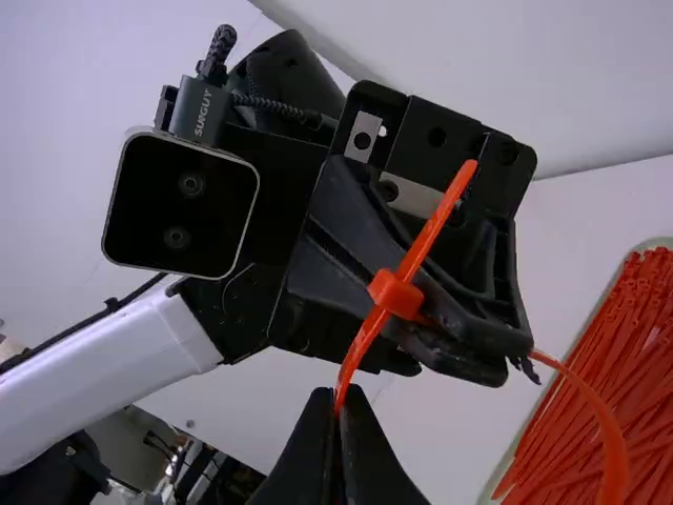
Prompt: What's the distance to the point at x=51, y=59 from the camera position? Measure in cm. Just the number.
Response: 74.2

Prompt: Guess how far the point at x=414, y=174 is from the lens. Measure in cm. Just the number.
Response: 14.2

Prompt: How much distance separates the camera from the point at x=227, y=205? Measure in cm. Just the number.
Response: 13.3

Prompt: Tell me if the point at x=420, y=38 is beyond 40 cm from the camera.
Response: yes

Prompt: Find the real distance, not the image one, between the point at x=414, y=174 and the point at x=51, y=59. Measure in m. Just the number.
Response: 0.878

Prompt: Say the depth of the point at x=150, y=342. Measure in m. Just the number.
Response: 0.234

